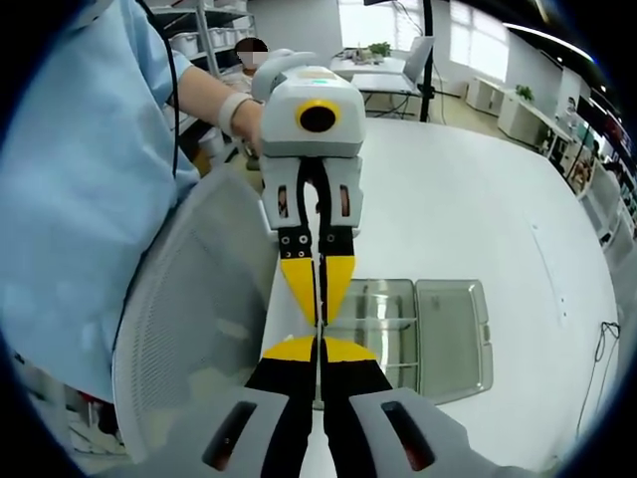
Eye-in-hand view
I need to know which of point (179, 326) and point (241, 277) is farther from the camera.
Between point (179, 326) and point (241, 277), the more distant from the lens is point (241, 277).
What depth does the camera see the box at (383, 334) at?
The box at (383, 334) appears at a camera distance of 251 mm.
How distant is point (464, 352) from the box at (383, 334)?
The straight-line distance between the box at (383, 334) and point (464, 352) is 117 mm.
Tell me the distance from the viewpoint to point (464, 352).
From the lens, point (464, 352) is about 196 mm away.
the depth at point (228, 326)?
The estimated depth of point (228, 326) from the camera is 284 mm.
